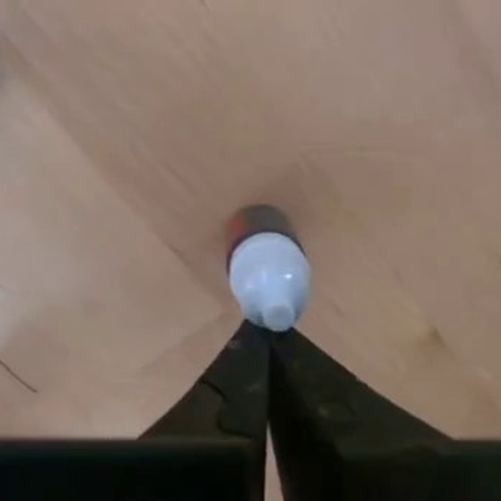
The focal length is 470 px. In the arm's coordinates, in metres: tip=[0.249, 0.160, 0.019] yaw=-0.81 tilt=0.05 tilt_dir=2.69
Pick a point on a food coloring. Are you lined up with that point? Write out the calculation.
Food coloring: at (267, 271)
Where the gripper would land: (271, 280)
Gap right in the image ≈ -0.003 m
Gap up in the image ≈ 0.019 m
Image right, in the arm's axes = (cos(yaw), sin(yaw)) = (cos(-0.81), sin(-0.81)) = (0.689, -0.724)
Image up, in the arm's axes = (-sin(yaw), cos(yaw)) = (0.724, 0.689)
Move = gap right · image right + gap up · image up = -0.003 · (0.689, -0.724) + 0.019 · (0.724, 0.689) = (0.012, 0.015) m
Goal = tip + move = (0.249, 0.160) + (0.012, 0.015) = (0.261, 0.175) m
Distance to move = √(0.012² + 0.015²) = 0.019 m
Lined up (within 0.02 m)? 0.019 < 0.02, so yes
